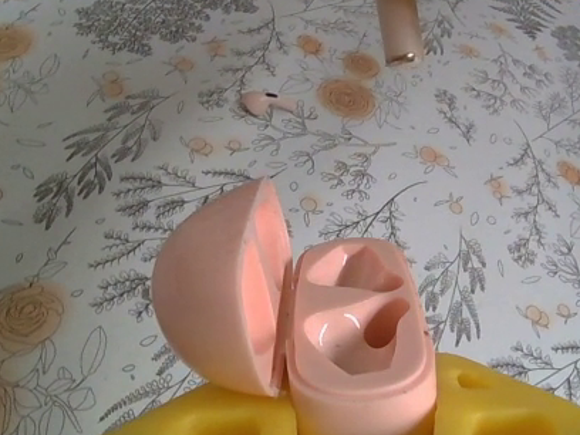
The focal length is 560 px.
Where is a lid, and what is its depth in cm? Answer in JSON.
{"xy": [222, 283], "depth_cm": 6.6}
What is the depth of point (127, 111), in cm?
30.4
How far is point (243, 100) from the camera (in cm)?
32.7
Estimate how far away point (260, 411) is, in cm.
7.0
